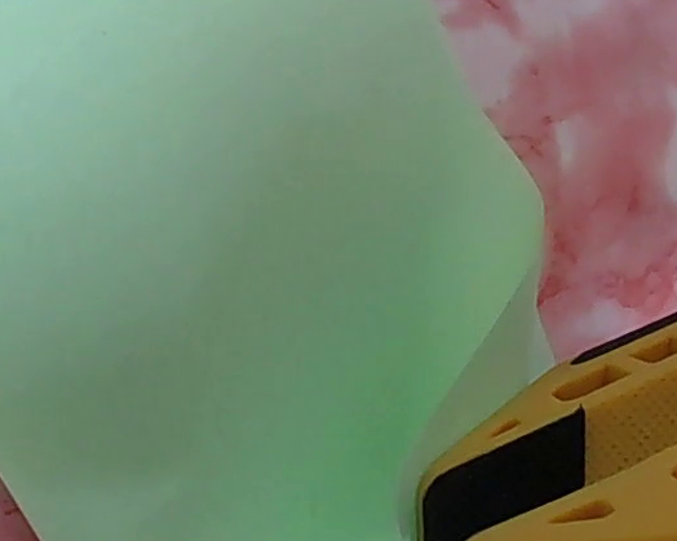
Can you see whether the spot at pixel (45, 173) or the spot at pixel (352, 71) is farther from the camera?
the spot at pixel (352, 71)
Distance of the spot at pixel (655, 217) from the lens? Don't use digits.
nineteen centimetres
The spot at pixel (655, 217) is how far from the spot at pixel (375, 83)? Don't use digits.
nine centimetres
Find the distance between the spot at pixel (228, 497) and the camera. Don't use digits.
eleven centimetres
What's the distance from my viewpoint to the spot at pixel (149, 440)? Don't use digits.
ten centimetres
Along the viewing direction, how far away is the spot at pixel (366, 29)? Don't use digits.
thirteen centimetres
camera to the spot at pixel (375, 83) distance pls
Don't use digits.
thirteen centimetres
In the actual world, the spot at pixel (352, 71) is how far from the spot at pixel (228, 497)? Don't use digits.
six centimetres
